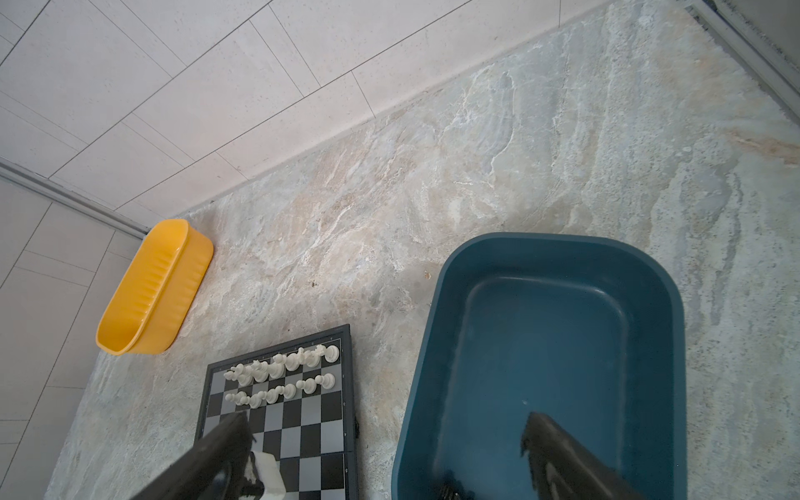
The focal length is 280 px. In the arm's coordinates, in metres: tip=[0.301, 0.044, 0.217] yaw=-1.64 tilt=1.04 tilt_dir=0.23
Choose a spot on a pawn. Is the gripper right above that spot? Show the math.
Pawn: at (326, 381)
Going straight down, the gripper lands at: (482, 431)
Offset right in the picture ≈ -0.160 m
Offset up in the picture ≈ 0.049 m
Picture right, in the arm's axes = (cos(yaw), sin(yaw)) = (cos(-1.64), sin(-1.64)) = (-0.069, -0.998)
Picture up, in the arm's axes = (-sin(yaw), cos(yaw)) = (0.998, -0.069)
Move = offset right * picture right + offset up * picture up = -0.160 * (-0.069, -0.998) + 0.049 * (0.998, -0.069) = (0.060, 0.156) m
New position = tip + move = (0.301, 0.044) + (0.060, 0.156) = (0.361, 0.200) m
Length of the move = sqrt(0.060^2 + 0.156^2) = 0.167 m
Lined up (within 0.02 m)? 0.167 >= 0.02, so no
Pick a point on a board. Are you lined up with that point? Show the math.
Board: at (304, 429)
Going straight down, the gripper lands at: (482, 431)
Offset right in the picture ≈ -0.189 m
Offset up in the picture ≈ 0.003 m
Picture right, in the arm's axes = (cos(yaw), sin(yaw)) = (cos(-1.64), sin(-1.64)) = (-0.069, -0.998)
Picture up, in the arm's axes = (-sin(yaw), cos(yaw)) = (0.998, -0.069)
Move = offset right * picture right + offset up * picture up = -0.189 * (-0.069, -0.998) + 0.003 * (0.998, -0.069) = (0.016, 0.188) m
New position = tip + move = (0.301, 0.044) + (0.016, 0.188) = (0.317, 0.232) m
Length of the move = sqrt(0.016^2 + 0.188^2) = 0.189 m
Lined up (within 0.02 m)? 0.189 >= 0.02, so no
